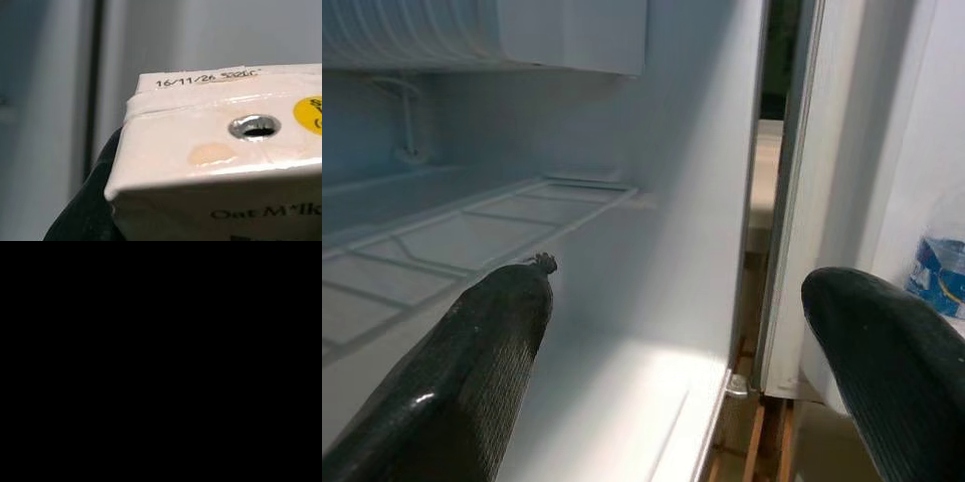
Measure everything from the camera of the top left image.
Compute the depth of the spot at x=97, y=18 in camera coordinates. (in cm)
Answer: 30.1 centimetres
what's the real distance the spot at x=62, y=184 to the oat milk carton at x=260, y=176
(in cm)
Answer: 30.3 centimetres
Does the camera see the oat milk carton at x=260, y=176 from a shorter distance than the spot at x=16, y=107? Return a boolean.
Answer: true
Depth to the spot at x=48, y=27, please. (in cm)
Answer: 32.7 centimetres
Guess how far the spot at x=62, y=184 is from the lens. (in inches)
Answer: 13.2 inches
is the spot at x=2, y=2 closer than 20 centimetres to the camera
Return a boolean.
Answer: false
